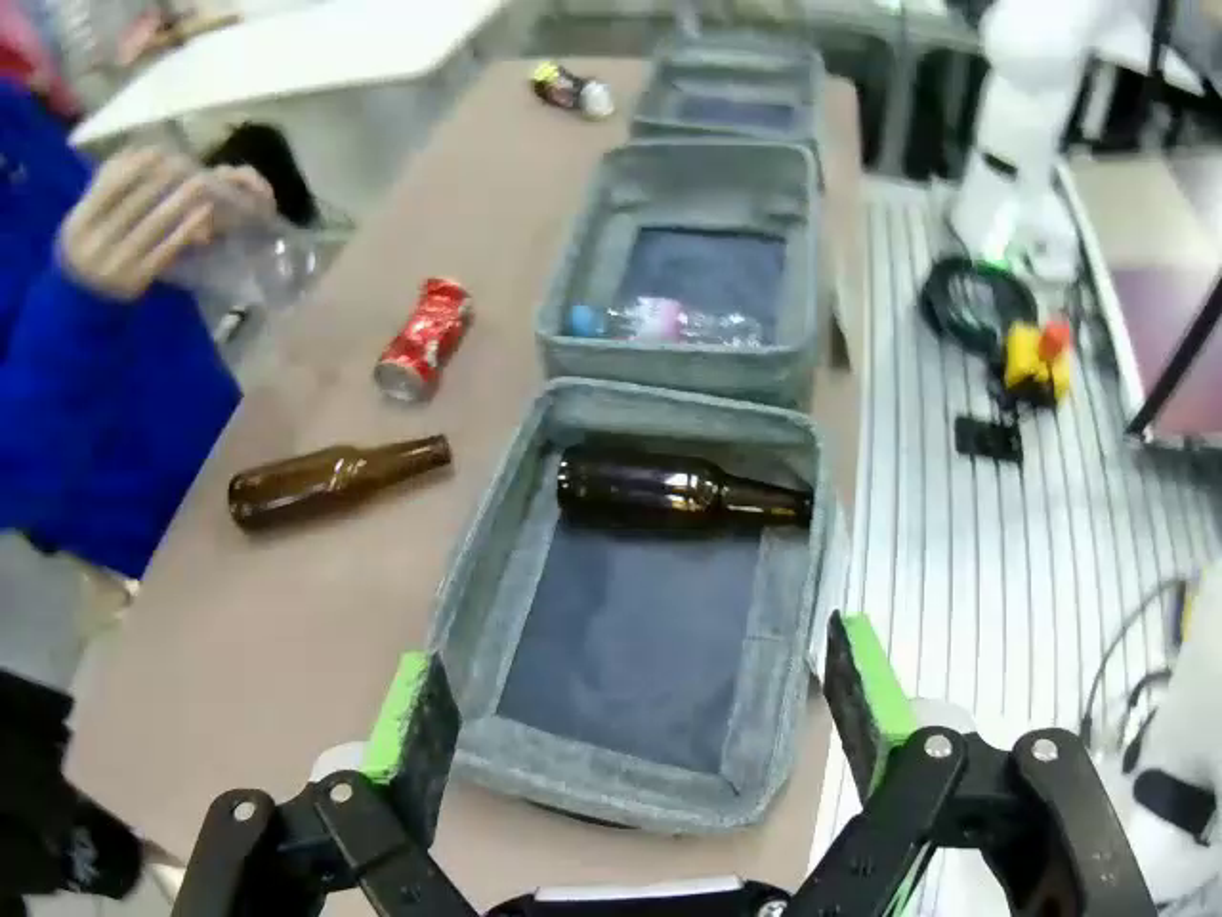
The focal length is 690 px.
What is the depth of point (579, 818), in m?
0.411
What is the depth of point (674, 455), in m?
0.512
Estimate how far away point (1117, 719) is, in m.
0.510
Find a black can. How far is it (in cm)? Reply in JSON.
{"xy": [571, 88], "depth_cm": 86.6}
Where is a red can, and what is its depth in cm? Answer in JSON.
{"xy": [422, 341], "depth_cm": 61.2}
